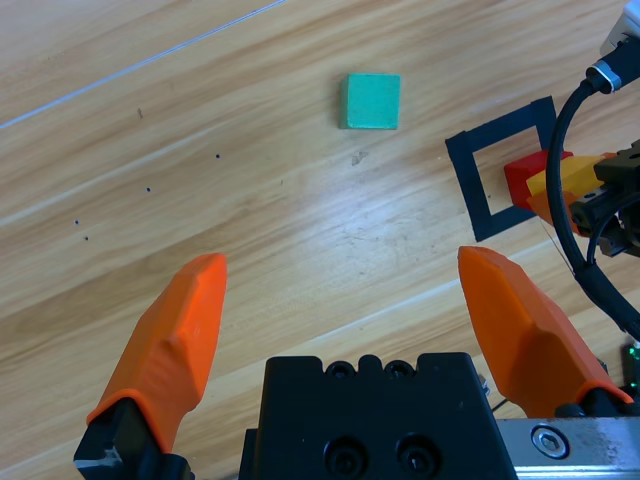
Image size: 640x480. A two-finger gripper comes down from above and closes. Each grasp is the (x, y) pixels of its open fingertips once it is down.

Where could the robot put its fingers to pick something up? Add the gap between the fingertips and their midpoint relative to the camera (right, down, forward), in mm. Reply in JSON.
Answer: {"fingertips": [[328, 104], [402, 105]], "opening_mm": 62, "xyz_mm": [38, -114, 324]}

